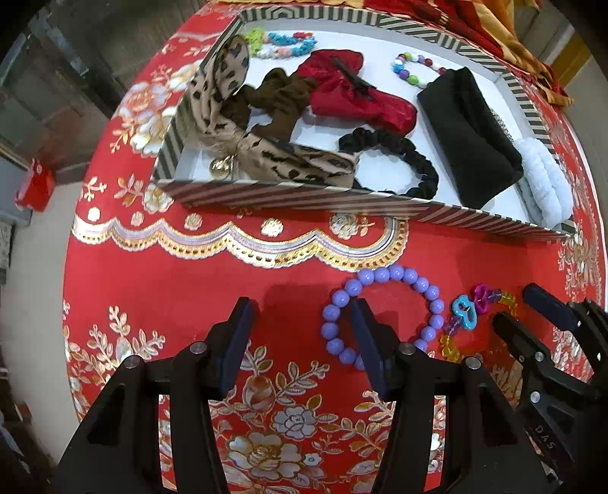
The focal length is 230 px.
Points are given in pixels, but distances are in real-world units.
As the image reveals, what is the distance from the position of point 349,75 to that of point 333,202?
0.106 meters

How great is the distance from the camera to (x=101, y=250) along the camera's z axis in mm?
133

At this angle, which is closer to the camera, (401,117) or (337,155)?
(337,155)

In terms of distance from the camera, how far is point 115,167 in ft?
0.471

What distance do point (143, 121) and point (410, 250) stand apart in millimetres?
241

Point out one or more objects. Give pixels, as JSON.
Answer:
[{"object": "purple round-bead bracelet", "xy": [384, 274]}]

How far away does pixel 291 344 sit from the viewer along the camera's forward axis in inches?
4.87

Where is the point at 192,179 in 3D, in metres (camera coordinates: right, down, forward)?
(-0.053, -0.033, 0.102)

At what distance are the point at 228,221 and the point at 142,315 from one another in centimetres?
8.8

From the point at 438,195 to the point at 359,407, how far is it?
146 millimetres

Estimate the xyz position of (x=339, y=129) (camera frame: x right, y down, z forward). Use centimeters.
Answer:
(2.7, -8.2, 14.6)

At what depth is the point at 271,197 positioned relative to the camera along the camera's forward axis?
0.116 m

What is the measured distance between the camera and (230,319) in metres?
0.098

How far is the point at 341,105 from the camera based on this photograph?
0.126m

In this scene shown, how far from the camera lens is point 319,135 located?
14.5 centimetres

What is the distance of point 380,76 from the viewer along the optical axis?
15.9cm

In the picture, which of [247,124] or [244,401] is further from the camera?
[247,124]
